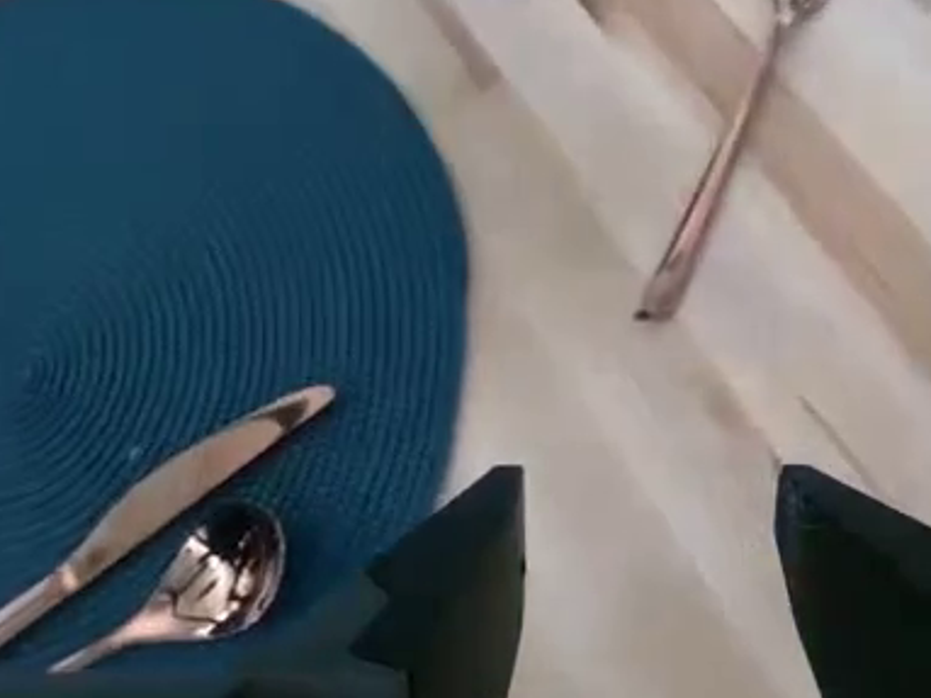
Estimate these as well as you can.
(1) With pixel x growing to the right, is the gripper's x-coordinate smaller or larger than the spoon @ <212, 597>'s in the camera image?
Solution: Larger.
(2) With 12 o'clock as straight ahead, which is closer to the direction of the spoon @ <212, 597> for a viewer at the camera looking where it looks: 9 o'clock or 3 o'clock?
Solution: 9 o'clock.
